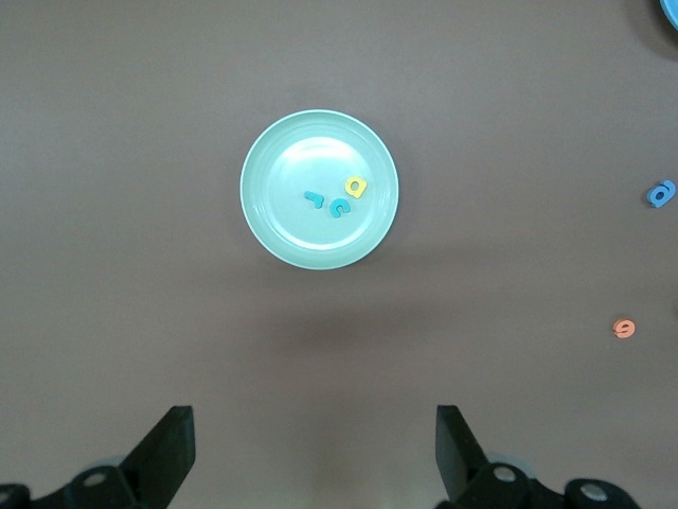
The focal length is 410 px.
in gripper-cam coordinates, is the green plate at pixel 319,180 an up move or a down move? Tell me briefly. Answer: I'd say up.
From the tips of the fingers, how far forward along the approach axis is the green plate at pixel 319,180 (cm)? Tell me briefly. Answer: Still 37.5 cm.
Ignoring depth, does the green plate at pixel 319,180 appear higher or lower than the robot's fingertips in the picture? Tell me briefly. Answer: The green plate at pixel 319,180 is higher in the picture.
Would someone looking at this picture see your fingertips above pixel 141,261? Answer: No.
